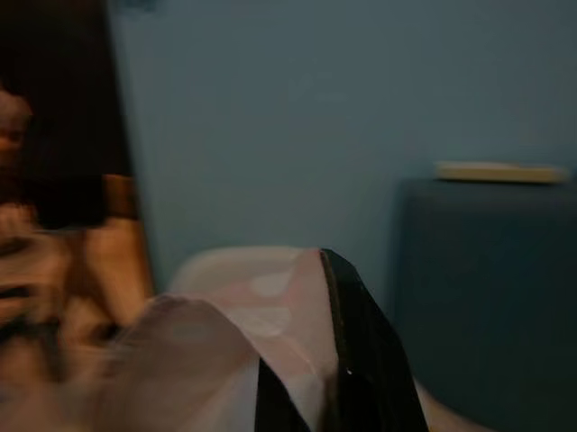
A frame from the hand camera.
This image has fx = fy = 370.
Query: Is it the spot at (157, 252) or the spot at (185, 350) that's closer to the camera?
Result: spot at (185, 350)
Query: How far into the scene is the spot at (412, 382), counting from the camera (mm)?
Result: 64
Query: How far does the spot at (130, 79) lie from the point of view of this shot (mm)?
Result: 572
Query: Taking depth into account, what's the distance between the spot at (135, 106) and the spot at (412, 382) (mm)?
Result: 619
